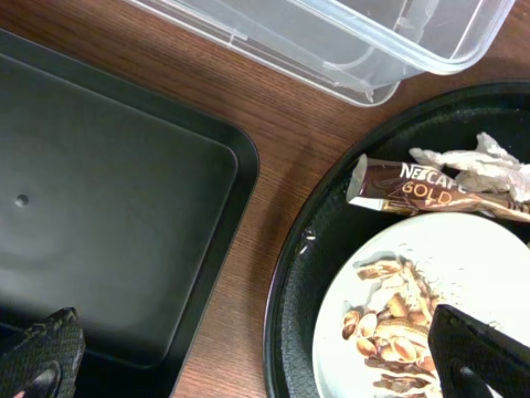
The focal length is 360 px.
the black tray at pixel 529,114 left-right relation to gripper:
right
fingers to the black tray at pixel 529,114 forward along the tool axis (centimetres):
20.8
